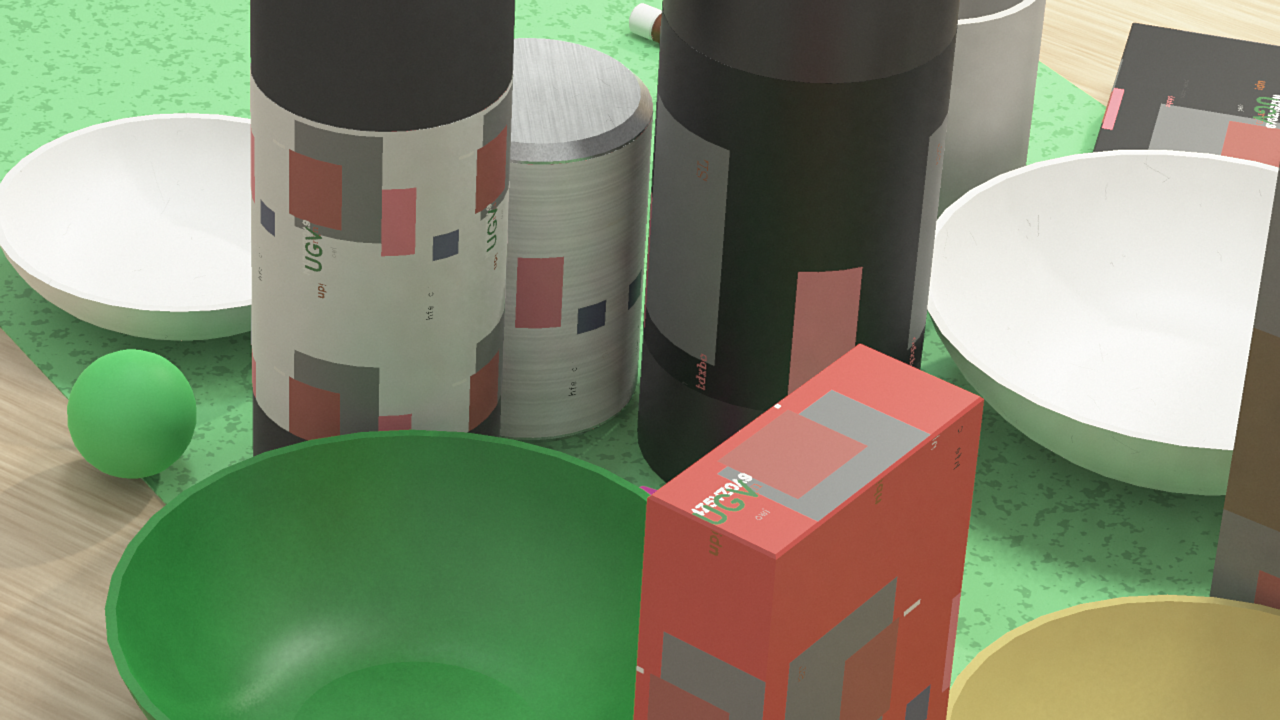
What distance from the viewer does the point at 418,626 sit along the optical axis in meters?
1.143

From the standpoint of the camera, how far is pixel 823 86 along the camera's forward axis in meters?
1.124

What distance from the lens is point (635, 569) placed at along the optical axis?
3.695 feet

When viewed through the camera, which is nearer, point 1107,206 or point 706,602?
point 706,602

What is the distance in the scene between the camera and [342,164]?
3.625 ft

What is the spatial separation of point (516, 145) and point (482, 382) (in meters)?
0.073

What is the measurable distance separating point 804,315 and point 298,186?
160 mm

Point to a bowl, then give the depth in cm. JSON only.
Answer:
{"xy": [138, 225], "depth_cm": 132.5}

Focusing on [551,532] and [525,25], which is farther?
[525,25]

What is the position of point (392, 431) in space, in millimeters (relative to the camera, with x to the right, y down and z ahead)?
(-73, 21, 1148)

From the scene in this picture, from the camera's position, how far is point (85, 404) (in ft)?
3.900

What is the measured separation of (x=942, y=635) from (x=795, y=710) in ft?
0.229

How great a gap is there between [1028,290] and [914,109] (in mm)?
168

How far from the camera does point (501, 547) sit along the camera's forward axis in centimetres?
114.7

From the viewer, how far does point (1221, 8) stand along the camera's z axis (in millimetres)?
1508

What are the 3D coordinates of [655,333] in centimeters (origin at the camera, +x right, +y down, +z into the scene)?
(0.5, -0.8, 120.4)

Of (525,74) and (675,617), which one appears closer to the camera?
(675,617)

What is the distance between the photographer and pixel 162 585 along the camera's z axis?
110.3 centimetres
